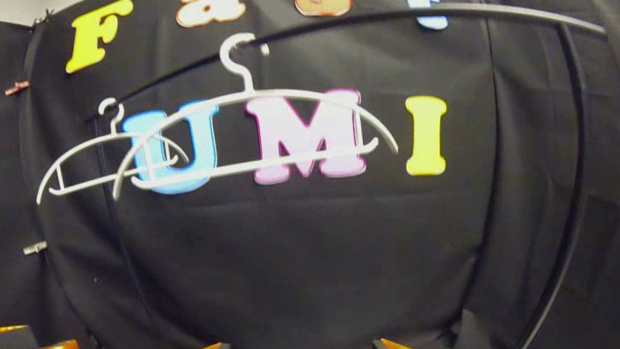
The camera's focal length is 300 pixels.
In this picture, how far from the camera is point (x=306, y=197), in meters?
0.876 m.
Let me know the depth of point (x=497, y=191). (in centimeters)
Roughly 94.9 cm from the viewpoint.
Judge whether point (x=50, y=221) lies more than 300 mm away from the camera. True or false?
True.
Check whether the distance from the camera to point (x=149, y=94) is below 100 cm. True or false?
True.
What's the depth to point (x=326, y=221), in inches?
It's 35.5 in away.
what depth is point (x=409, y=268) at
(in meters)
Somewhere near 0.995 m.
